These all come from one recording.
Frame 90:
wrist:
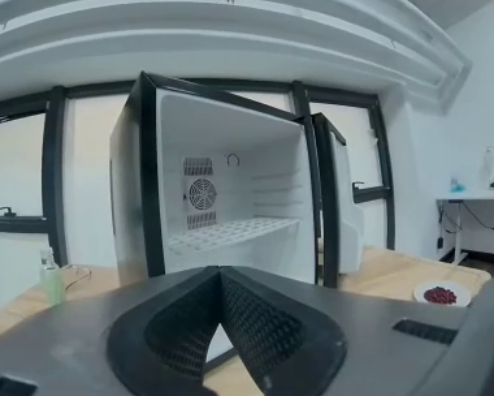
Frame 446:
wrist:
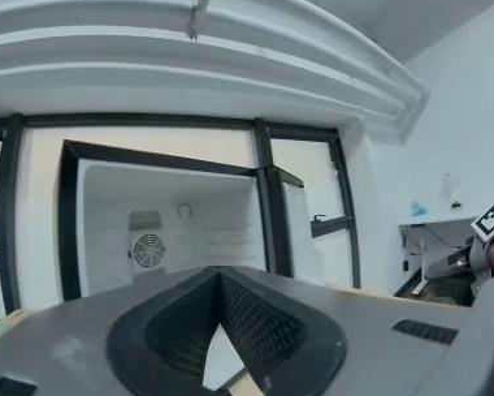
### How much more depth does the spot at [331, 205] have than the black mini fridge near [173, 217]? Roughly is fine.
48 in.

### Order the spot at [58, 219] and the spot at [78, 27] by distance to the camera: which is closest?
The spot at [58, 219].

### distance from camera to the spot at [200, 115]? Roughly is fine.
47 in.

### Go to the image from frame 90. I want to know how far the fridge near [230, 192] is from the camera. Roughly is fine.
22 in.

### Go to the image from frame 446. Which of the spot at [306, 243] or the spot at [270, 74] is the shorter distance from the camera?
The spot at [306, 243].

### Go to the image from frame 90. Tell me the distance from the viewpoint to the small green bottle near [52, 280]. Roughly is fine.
15 in.

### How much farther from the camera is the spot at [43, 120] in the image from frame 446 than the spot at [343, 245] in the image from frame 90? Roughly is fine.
9 in.

